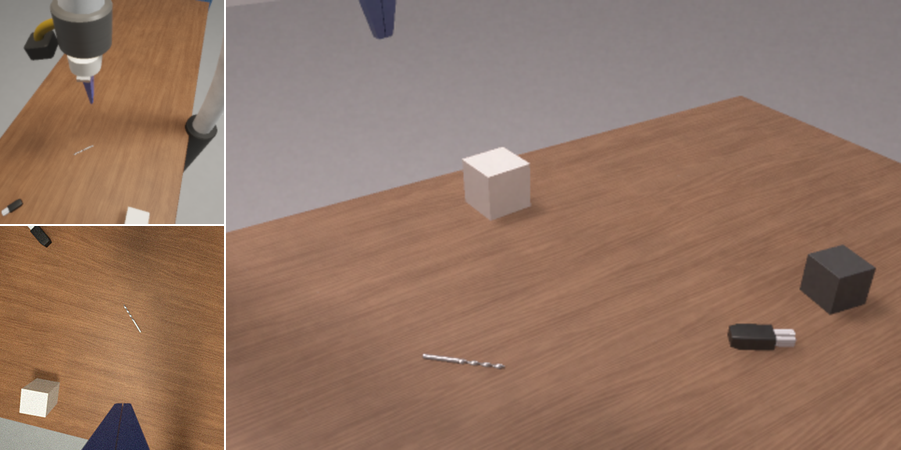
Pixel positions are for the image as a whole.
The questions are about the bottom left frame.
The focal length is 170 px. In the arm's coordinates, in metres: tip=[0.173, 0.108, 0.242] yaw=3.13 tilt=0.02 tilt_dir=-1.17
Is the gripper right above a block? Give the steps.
Block: pixel (39, 397)
Where the gripper would land: (133, 341)
Offset right in the image ≈ -0.167 m
Offset up in the image ≈ -0.092 m
Image right, in the arm's axes = (cos(yaw), sin(yaw)) = (cos(3.13), sin(3.13)) = (-1.000, 0.012)
Image up, in the arm's axes = (-sin(yaw), cos(yaw)) = (-0.012, -1.000)
Move = offset right × image right + offset up × image up = -0.167 × (-1.000, 0.012) + (-0.092) × (-0.012, -1.000) = (0.168, 0.090) m
Goal = tip + move = (0.173, 0.108) + (0.168, 0.090) = (0.341, 0.198) m
Distance to move = √(0.168² + 0.090²) = 0.191 m
Lined up (within 0.02 m)? 0.191 ≥ 0.02, so no
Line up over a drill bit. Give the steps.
Drill bit: pixel (132, 319)
Where the gripper would land: (133, 341)
Offset right in the image ≈ -0.001 m
Offset up in the image ≈ 0.044 m
Image right, in the arm's axes = (cos(yaw), sin(yaw)) = (cos(3.13), sin(3.13)) = (-1.000, 0.012)
Image up, in the arm's axes = (-sin(yaw), cos(yaw)) = (-0.012, -1.000)
Move = offset right × image right + offset up × image up = -0.001 × (-1.000, 0.012) + 0.044 × (-0.012, -1.000) = (0.000, -0.044) m
Goal = tip + move = (0.173, 0.108) + (0.000, -0.044) = (0.173, 0.064) m
Distance to move = √(0.000² + (-0.044)²) = 0.044 m
Lined up already (within 0.02 m)? 0.044 ≥ 0.02, so no
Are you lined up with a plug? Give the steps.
Plug: pixel (40, 236)
Where the gripper would land: (133, 341)
Offset right in the image ≈ -0.156 m
Offset up in the image ≈ 0.187 m
Image right, in the arm's axes = (cos(yaw), sin(yaw)) = (cos(3.13), sin(3.13)) = (-1.000, 0.012)
Image up, in the arm's axes = (-sin(yaw), cos(yaw)) = (-0.012, -1.000)
Move = offset right × image right + offset up × image up = -0.156 × (-1.000, 0.012) + 0.187 × (-0.012, -1.000) = (0.154, -0.189) m
Goal = tip + move = (0.173, 0.108) + (0.154, -0.189) = (0.327, -0.081) m
Distance to move = √(0.154² + (-0.189)²) = 0.244 m
Lined up (within 0.02 m)? 0.244 ≥ 0.02, so no
